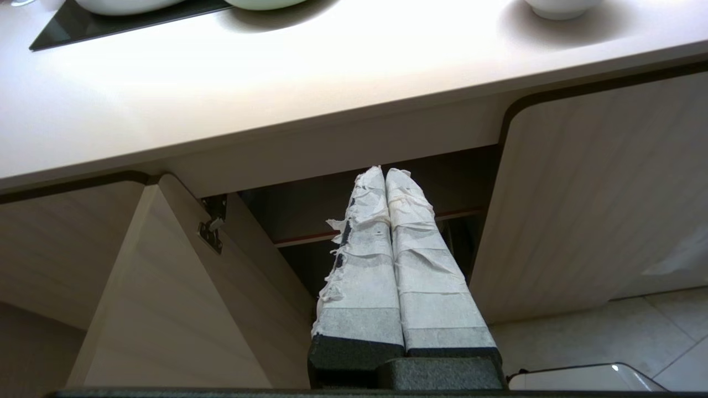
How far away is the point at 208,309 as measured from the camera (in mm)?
478

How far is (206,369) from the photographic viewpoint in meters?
0.458

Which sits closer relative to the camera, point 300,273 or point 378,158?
point 378,158

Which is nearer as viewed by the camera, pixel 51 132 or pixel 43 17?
pixel 51 132

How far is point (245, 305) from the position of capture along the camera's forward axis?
1.926 feet

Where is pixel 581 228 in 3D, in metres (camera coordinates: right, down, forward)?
(0.408, 0.044, 0.642)

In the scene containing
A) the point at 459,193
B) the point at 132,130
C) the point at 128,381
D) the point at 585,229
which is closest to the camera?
the point at 128,381

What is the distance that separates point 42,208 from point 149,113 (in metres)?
0.182

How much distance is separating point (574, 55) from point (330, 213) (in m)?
0.571

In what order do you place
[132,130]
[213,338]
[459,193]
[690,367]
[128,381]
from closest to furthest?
[128,381] < [132,130] < [213,338] < [459,193] < [690,367]

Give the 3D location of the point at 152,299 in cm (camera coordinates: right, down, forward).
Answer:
(-21.2, 10.1, 37.5)

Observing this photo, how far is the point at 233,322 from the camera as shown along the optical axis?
539mm

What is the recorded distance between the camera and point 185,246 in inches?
17.33

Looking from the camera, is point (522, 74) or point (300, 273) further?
point (300, 273)

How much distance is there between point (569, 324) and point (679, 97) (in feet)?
2.889

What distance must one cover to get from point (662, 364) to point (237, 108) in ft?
4.173

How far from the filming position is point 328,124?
14.71 inches

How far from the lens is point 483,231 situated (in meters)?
0.610

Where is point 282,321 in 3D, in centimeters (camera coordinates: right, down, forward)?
(-15.1, 24.8, 75.7)

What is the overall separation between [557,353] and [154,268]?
109.9 cm

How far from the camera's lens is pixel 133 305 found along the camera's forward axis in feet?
1.146

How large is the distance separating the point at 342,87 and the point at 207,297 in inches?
12.69

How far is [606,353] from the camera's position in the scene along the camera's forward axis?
1020 millimetres
